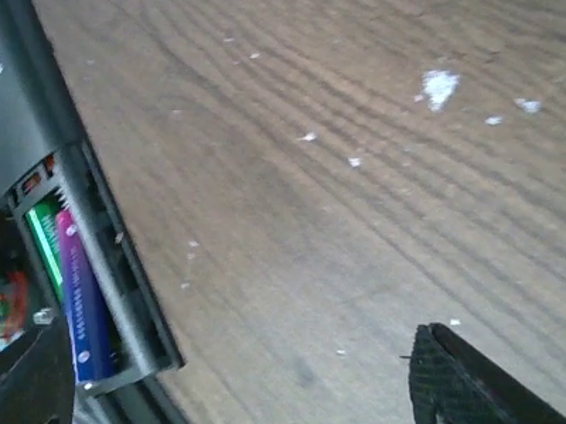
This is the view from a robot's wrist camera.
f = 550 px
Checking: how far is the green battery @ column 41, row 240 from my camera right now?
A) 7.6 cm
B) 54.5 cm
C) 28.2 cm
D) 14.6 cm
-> D
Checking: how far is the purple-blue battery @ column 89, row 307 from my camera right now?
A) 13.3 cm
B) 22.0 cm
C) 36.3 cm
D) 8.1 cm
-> A
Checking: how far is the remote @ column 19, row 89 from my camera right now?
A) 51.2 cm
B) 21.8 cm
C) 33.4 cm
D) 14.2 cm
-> D
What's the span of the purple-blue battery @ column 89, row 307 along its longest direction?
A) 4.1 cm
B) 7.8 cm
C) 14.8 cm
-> A
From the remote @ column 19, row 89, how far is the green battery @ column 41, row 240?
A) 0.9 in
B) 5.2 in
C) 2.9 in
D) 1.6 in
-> D
